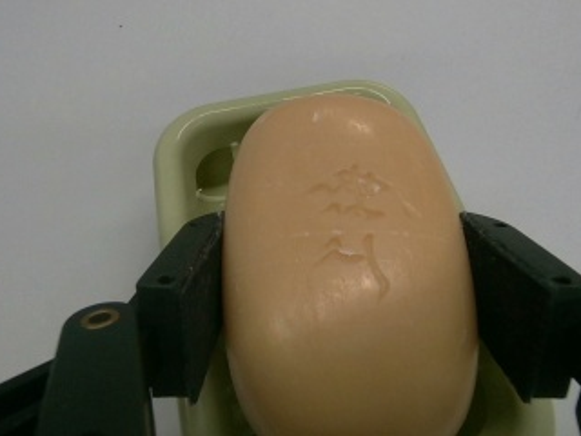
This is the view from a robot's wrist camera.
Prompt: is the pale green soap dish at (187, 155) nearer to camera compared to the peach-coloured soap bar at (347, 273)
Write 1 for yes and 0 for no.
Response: 0

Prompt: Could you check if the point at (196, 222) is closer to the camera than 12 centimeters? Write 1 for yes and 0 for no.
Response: 1

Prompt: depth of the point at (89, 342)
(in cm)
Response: 6.1 centimeters or so.

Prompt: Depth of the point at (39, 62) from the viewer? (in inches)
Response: The point at (39, 62) sits about 7.1 inches away.

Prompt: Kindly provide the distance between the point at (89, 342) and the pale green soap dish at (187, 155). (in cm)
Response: Estimated: 7.3 centimeters.

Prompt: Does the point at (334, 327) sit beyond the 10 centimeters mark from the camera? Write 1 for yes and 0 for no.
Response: 0

